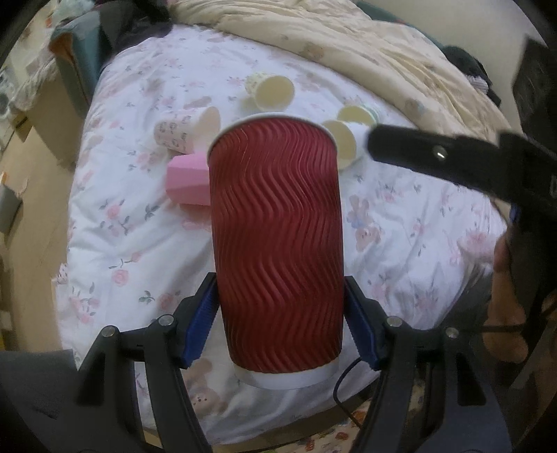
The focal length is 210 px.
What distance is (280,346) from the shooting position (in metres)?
0.080

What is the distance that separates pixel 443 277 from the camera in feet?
0.774

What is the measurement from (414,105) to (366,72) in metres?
0.138

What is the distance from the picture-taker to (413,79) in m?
0.442

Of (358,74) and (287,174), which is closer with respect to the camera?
(287,174)

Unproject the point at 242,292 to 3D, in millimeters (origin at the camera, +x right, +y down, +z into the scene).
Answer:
(-16, 29, 87)

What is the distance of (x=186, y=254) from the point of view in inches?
8.01

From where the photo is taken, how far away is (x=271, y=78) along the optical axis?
272 millimetres

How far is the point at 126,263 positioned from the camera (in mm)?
187

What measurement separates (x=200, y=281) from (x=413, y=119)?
531 mm

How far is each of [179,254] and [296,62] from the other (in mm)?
508

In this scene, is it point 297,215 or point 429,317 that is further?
point 429,317

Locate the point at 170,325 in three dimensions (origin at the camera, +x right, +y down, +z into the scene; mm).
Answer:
(-43, 40, 69)

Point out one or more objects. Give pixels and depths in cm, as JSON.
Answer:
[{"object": "red ripple-walled paper cup", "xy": [276, 244], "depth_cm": 8.5}]

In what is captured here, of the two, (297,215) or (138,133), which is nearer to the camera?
(297,215)

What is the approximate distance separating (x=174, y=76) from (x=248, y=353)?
483 mm

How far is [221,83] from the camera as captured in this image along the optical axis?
1.126ft

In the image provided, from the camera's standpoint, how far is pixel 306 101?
0.369 m
